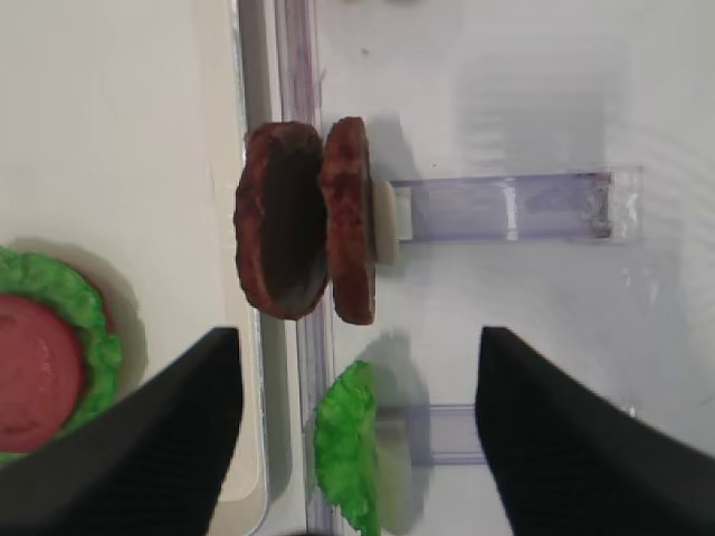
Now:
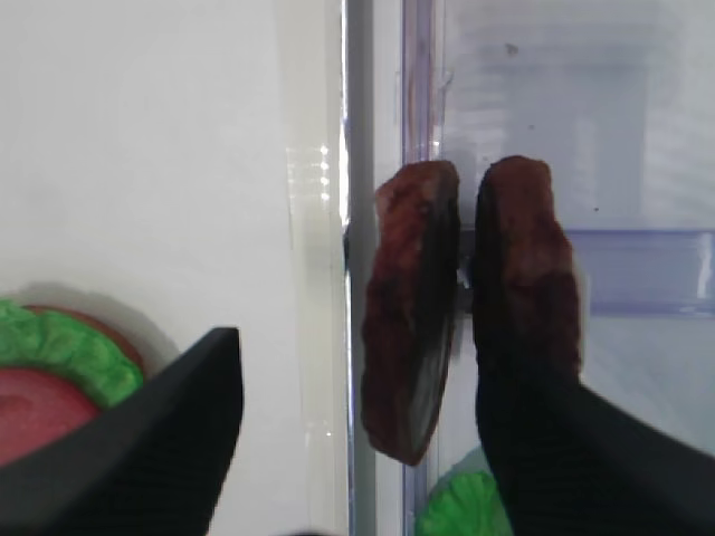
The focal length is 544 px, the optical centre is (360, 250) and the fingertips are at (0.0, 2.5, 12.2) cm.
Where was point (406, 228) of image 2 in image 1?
[257, 152]
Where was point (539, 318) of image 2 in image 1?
[336, 200]
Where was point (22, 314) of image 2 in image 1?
[9, 253]
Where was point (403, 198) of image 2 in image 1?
[259, 136]
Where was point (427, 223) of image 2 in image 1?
[273, 150]
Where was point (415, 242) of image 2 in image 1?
[263, 160]
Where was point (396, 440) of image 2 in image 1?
[258, 291]
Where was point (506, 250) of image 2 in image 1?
[323, 166]
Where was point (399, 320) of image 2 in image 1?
[254, 208]
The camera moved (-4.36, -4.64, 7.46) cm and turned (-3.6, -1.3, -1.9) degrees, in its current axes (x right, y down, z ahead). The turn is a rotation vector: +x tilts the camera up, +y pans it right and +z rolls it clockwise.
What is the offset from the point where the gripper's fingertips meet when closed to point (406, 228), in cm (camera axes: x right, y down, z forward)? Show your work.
In image 1: (257, 152)
Lens distortion: small
Corrected for the turn = (257, 152) rotated by (3.6, 1.3, 1.9) degrees = (272, 114)
Parallax in x = 272 - 406 = -134 px
Pixels from centre = 272 - 360 = -88 px
Depth = (focal length · move right - pixels from centre · move ahead) / parallax = (544 · (-4.36) - (-88) · 7.46) / (-134) = (-2371.84 - (-656.48)) / (-134) = -1715.36 / (-134) = 12.8 cm
Right of the camera = (x - centre x) · depth / focal length = (406 - 360) · 12.8 / 544 = 1.1 cm
Down from the camera = (y - centre y) · depth / focal length = (228 - 250) · 12.8 / 544 = -0.5 cm
From the fingertips = (right, down, depth) - fingertips = (1.1, -0.5, 12.8) - (0.0, 2.5, 12.2) = (1.1, -3.0, 0.6) cm
Would the fingertips close on that exact spot? no
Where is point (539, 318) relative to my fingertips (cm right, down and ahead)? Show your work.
In image 1: (336, 200)
Lens distortion: small
Corrected for the turn = (336, 200) rotated by (3.6, 1.3, 1.9) degrees = (350, 165)
Parallax in x = 350 - 539 = -189 px
Pixels from centre = 350 - 360 = -10 px
Depth = (focal length · move right - pixels from centre · move ahead) / parallax = (544 · (-4.36) - (-10) · 7.46) / (-189) = (-2371.84 - (-74.6)) / (-189) = -2297.24 / (-189) = 12.2 cm
Right of the camera = (x - centre x) · depth / focal length = (539 - 360) · 12.2 / 544 = 4.0 cm
Down from the camera = (y - centre y) · depth / focal length = (318 - 250) · 12.2 / 544 = 1.5 cm
From the fingertips = (right, down, depth) - fingertips = (4.0, 1.5, 12.2) - (0.0, 2.5, 12.2) = (4.0, -1.0, 0.0) cm
Would the fingertips close on that exact spot? maybe
